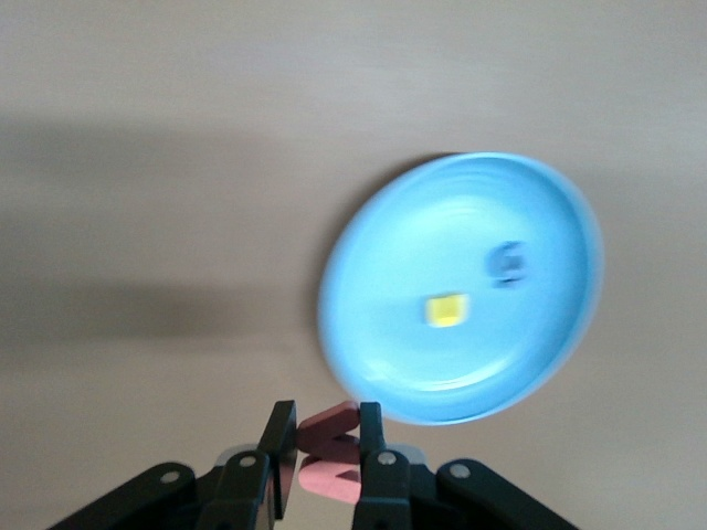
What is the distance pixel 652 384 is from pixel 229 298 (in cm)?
38.0

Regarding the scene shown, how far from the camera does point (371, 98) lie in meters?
0.253

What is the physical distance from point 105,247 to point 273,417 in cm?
16.8

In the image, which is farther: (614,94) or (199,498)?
(614,94)

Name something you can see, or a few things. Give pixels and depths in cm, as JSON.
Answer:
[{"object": "blue plate", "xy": [387, 244], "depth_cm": 27.8}, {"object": "red letter", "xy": [337, 434], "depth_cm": 14.8}, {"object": "dark blue letter", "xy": [507, 262], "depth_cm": 30.3}, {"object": "yellow letter", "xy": [447, 310], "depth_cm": 30.1}]

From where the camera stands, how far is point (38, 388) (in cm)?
26.3

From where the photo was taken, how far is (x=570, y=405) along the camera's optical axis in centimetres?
37.2

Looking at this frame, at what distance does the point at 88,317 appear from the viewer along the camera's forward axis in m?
0.257

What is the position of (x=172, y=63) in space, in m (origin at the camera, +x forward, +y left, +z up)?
(0.225, 0.097, 0.108)

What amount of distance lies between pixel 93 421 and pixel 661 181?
436 millimetres

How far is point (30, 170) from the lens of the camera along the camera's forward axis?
0.226 meters

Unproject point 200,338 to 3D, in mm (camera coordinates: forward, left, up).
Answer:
(277, 101, -47)

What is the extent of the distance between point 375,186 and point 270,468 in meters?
0.190

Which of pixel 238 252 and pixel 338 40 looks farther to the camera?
pixel 238 252

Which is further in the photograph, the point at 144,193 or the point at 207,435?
the point at 207,435

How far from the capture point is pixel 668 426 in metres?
0.411

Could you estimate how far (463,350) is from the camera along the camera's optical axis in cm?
31.8

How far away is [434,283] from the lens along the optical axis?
29.6 cm
